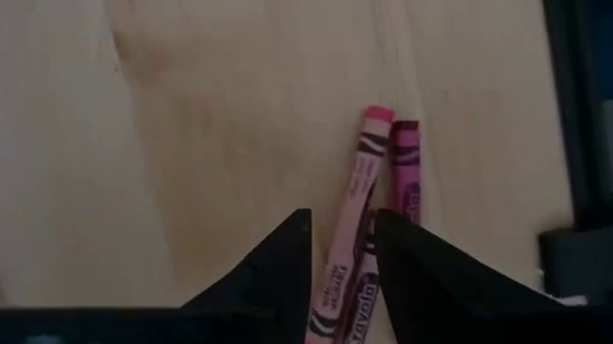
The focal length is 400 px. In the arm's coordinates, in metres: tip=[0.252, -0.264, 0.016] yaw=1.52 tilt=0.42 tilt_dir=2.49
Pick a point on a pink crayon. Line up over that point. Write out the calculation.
Pink crayon: pixel (348, 252)
Spot straight below the gripper: (325, 213)
Gap right in the picture ~ 0.007 m
Gap up in the picture ~ -0.013 m
Picture right, in the arm's axes = (cos(yaw), sin(yaw)) = (cos(1.52), sin(1.52)) = (0.051, 0.999)
Picture up, in the arm's axes = (-sin(yaw), cos(yaw)) = (-0.999, 0.051)
Move = gap right * picture right + gap up * picture up = 0.007 * (0.051, 0.999) + (-0.013) * (-0.999, 0.051) = (0.013, 0.006) m
Target = tip + move = (0.252, -0.264) + (0.013, 0.006) = (0.265, -0.258) m
Distance to move = sqrt(0.013**2 + 0.006**2) = 0.014 m
Already lined up (within 0.02 m)? 0.014 < 0.02, so yes
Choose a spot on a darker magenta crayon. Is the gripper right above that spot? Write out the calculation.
Darker magenta crayon: pixel (406, 165)
Spot straight below the gripper: (325, 213)
Gap right in the picture ~ 0.026 m
Gap up in the picture ~ 0.015 m
Picture right, in the arm's axes = (cos(yaw), sin(yaw)) = (cos(1.52), sin(1.52)) = (0.051, 0.999)
Picture up, in the arm's axes = (-sin(yaw), cos(yaw)) = (-0.999, 0.051)
Move = gap right * picture right + gap up * picture up = 0.026 * (0.051, 0.999) + 0.015 * (-0.999, 0.051) = (-0.014, 0.027) m
Target = tip + move = (0.252, -0.264) + (-0.014, 0.027) = (0.238, -0.237) m
Distance to move = sqrt((-0.014)**2 + 0.027**2) = 0.030 m
Lined up (within 0.02 m)? 0.030 >= 0.02, so no
